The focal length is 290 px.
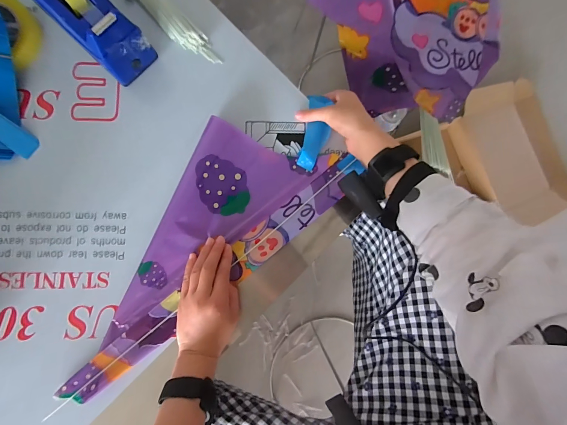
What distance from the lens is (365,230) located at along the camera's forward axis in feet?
1.57

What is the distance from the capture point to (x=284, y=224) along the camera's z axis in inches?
16.96

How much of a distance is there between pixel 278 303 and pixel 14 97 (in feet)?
2.42

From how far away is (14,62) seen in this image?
418mm

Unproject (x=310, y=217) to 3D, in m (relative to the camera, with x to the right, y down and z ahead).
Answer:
(0.040, 0.007, 0.427)

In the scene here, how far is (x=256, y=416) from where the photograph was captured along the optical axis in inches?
16.04

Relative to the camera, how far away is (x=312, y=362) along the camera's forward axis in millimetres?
865

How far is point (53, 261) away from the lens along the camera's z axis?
417mm

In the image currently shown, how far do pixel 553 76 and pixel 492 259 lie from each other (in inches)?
62.12

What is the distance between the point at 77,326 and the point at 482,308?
497 millimetres

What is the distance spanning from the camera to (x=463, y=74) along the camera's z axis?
20.18 inches

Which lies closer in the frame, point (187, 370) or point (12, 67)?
point (187, 370)

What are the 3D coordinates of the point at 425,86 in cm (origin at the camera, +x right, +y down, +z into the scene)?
(25.6, -22.9, 52.7)

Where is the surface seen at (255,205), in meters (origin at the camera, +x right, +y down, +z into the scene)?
(-0.042, -0.011, 0.436)

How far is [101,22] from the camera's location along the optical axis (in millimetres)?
351

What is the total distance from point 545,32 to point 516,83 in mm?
584

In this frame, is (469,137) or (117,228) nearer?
(117,228)

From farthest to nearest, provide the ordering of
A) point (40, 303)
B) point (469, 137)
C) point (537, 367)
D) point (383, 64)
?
point (469, 137) → point (383, 64) → point (40, 303) → point (537, 367)

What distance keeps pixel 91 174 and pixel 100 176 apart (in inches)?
0.51

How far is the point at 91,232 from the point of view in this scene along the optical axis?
0.42 m

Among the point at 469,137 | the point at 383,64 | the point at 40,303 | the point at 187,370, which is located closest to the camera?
the point at 187,370

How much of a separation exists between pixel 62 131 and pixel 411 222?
1.652 feet

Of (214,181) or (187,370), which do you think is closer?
(187,370)
